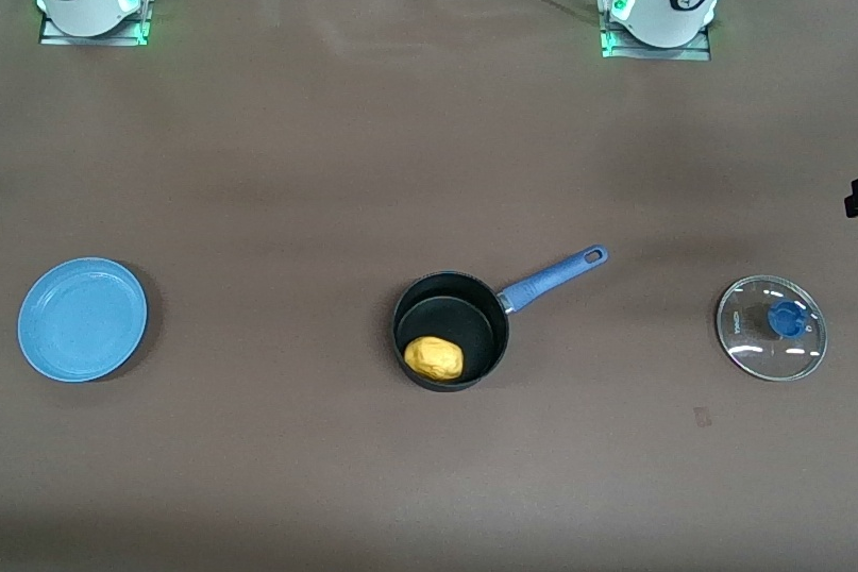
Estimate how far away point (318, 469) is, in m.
1.016
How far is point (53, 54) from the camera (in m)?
1.249
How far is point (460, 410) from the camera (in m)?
1.045
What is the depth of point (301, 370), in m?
1.064
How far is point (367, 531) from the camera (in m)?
0.990
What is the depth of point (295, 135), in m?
1.195
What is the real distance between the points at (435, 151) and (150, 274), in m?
0.516
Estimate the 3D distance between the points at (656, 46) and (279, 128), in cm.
69.2
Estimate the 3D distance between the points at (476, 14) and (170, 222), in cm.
66.3
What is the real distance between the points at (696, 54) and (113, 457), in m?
1.199
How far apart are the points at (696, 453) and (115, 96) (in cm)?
111.7
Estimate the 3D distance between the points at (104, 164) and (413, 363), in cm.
62.5
